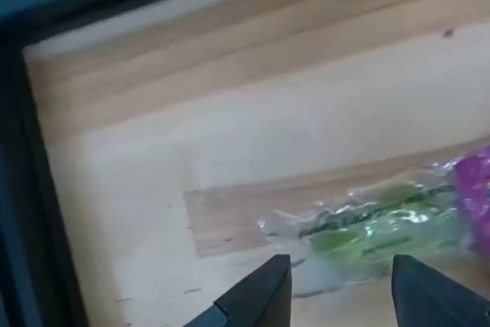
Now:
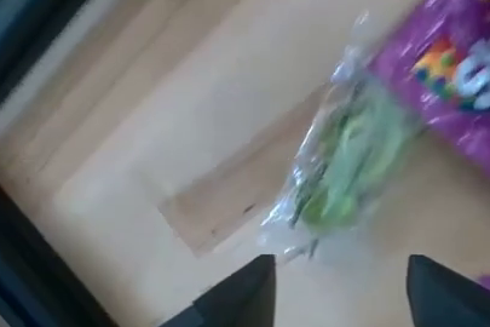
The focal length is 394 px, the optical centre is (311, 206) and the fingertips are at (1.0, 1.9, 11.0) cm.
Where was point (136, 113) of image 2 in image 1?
[209, 98]
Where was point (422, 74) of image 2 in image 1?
out of view
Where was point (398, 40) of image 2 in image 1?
[485, 153]
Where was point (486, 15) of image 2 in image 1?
out of view
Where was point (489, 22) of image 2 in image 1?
out of view
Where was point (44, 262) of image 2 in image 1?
[40, 197]
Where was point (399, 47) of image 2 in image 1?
[485, 159]
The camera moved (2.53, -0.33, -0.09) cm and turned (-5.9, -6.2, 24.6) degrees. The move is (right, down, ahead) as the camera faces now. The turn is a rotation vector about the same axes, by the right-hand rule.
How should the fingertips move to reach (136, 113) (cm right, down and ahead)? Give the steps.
Match in image 1: (209, 98)
Lens distortion: small
Corrected for the turn = (209, 98) rotated by (5.9, 6.2, -24.6) degrees = (206, 102)
Shift in x = 206 - 136 = 70 px
Pixels from centre = 206 - 311 = -105 px
Depth = (focal length · move right - pixels from centre · move ahead) / shift = (394 · 2.53 - (-105) · (-0.09)) / 70 = (996.82 - 9.45) / 70 = 987.37 / 70 = 14.1 cm
Right of the camera = (x - centre x) · depth / focal length = (136 - 311) · 14.1 / 394 = -6.3 cm
Down from the camera = (y - centre y) · depth / focal length = (113 - 206) · 14.1 / 394 = -3.3 cm
From the fingertips = (right, down, depth) - fingertips = (-6.3, -3.3, 14.1) - (1.0, 1.9, 11.0) = (-7.3, -5.2, 3.1) cm
Between the fingers? no
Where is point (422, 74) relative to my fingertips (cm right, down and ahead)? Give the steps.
Match in image 1: out of view, so can't triangulate
Estimated depth ≈ 10.8 cm
Right of the camera = (x - centre x) · depth / focal length = (422 - 311) · 10.8 / 394 = 3.0 cm
Down from the camera = (y - centre y) · depth / focal length = (74 - 206) · 10.8 / 394 = -3.6 cm
From the fingertips = (right, down, depth) - fingertips = (3.0, -3.6, 10.8) - (1.0, 1.9, 11.0) = (2.0, -5.5, -0.2) cm
Between the fingers? no
